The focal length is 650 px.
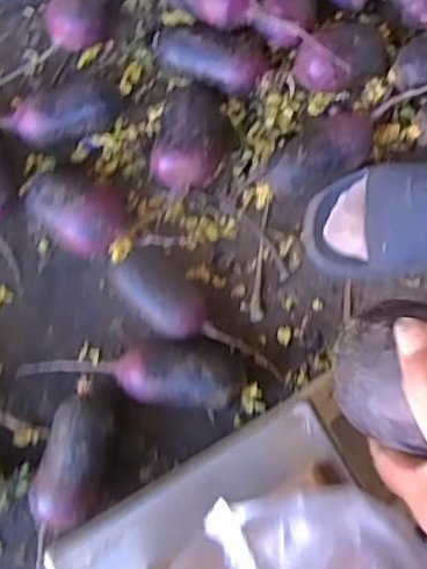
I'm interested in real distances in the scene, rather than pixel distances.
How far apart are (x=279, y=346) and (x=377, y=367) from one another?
34.3cm

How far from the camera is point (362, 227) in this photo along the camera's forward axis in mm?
613

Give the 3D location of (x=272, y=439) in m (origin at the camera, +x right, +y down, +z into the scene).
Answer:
(0.046, 0.117, 0.533)

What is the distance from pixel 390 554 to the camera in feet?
0.945

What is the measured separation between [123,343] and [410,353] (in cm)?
41.3

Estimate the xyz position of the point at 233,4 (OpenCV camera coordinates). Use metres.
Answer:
(0.020, -0.275, 0.604)

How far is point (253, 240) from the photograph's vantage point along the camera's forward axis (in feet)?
2.118

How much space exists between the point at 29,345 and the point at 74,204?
147mm

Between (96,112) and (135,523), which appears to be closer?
(135,523)

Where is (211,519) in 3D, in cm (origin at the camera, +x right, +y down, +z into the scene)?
(-0.1, 11.0, 33.4)

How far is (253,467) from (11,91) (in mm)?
439

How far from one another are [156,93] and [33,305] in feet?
0.813

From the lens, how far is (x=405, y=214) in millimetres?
581

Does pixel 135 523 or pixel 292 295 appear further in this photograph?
pixel 292 295

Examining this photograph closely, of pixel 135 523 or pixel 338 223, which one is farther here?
pixel 338 223

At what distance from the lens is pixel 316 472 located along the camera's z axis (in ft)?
1.685

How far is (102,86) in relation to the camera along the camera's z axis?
0.608m

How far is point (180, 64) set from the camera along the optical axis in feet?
2.037

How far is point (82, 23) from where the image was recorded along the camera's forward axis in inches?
24.35

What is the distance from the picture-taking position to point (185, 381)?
0.591 metres

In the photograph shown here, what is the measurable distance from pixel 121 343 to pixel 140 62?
0.287 meters
